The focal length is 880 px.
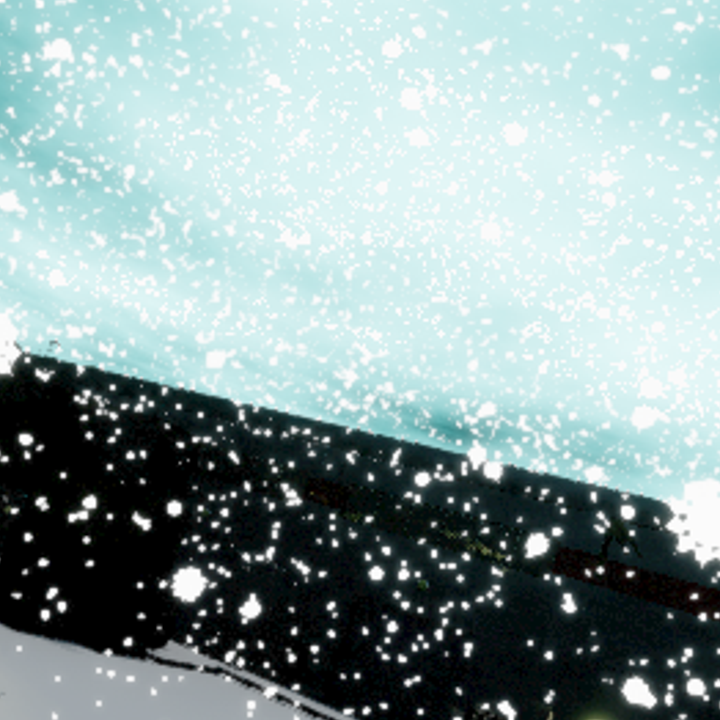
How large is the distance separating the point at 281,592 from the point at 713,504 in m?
35.2

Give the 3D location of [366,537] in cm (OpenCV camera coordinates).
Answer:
(21, 740, 3521)

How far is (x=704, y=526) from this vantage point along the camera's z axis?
191cm

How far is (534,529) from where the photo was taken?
32.5m

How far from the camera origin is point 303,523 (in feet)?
120

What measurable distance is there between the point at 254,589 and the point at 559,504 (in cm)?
1320

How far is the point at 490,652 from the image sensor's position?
3136 centimetres

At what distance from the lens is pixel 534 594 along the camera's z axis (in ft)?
104

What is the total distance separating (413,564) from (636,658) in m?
8.72

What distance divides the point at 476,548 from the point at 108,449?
563 inches

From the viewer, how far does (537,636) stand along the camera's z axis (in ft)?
102

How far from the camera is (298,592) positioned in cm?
3531

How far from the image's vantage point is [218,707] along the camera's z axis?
1004 inches

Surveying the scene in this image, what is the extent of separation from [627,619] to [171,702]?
15.7 metres

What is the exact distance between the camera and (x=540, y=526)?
32494 mm

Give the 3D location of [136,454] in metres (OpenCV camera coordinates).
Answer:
(-8.10, 3.59, 30.95)

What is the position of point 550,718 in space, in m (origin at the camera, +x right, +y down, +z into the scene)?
(6.46, 12.40, 29.52)

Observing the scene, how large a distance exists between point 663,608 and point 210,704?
15376 mm
